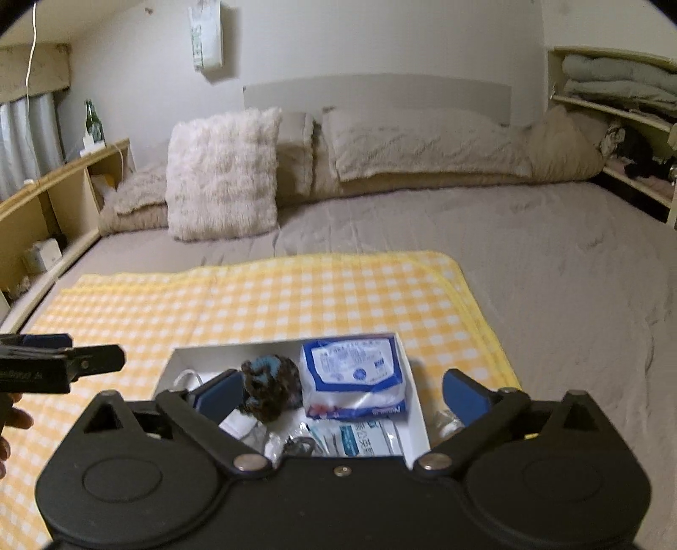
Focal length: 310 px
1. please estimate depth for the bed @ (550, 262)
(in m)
about 0.574 metres
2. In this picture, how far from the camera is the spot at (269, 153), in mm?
about 763 millimetres
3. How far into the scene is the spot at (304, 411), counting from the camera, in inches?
about 14.3 inches
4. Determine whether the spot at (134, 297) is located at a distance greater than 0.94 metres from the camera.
no
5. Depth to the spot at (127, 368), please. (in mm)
about 434 millimetres
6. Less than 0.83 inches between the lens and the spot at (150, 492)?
no
